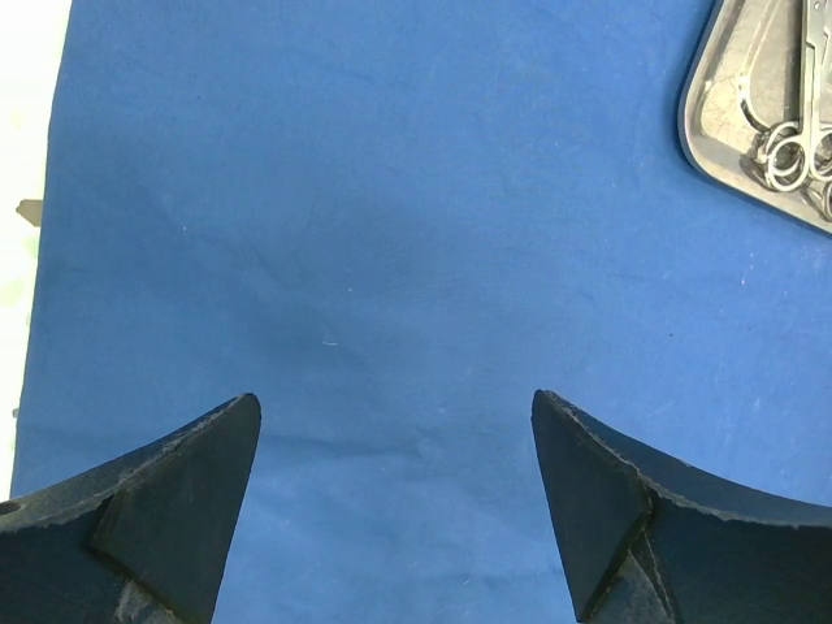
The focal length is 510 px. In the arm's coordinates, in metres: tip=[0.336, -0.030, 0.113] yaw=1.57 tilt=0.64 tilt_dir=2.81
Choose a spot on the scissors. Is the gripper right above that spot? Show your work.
Scissors: pixel (793, 159)
Going straight down, the gripper lands at: (357, 320)
Offset right in the picture ≈ 0.242 m
Offset up in the picture ≈ 0.078 m
Picture right, in the arm's axes = (cos(yaw), sin(yaw)) = (cos(1.57), sin(1.57)) = (0.001, 1.000)
Picture up, in the arm's axes = (-sin(yaw), cos(yaw)) = (-1.000, 0.001)
Move = offset right × picture right + offset up × picture up = 0.242 × (0.001, 1.000) + 0.078 × (-1.000, 0.001) = (-0.078, 0.242) m
Goal = tip + move = (0.336, -0.030) + (-0.078, 0.242) = (0.258, 0.212) m
Distance to move = √((-0.078)² + 0.242²) = 0.254 m
Lined up (within 0.02 m)? 0.254 ≥ 0.02, so no
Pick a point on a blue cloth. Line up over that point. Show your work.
Blue cloth: pixel (394, 217)
Going straight down, the gripper lands at: (357, 320)
Offset right in the picture ≈ 0.018 m
Offset up in the picture ≈ 0.047 m
Picture right, in the arm's axes = (cos(yaw), sin(yaw)) = (cos(1.57), sin(1.57)) = (0.001, 1.000)
Picture up, in the arm's axes = (-sin(yaw), cos(yaw)) = (-1.000, 0.001)
Move = offset right × picture right + offset up × picture up = 0.018 × (0.001, 1.000) + 0.047 × (-1.000, 0.001) = (-0.047, 0.018) m
Goal = tip + move = (0.336, -0.030) + (-0.047, 0.018) = (0.289, -0.012) m
Distance to move = √((-0.047)² + 0.018²) = 0.050 m
Lined up before the move (within 0.02 m)? 0.050 ≥ 0.02, so no
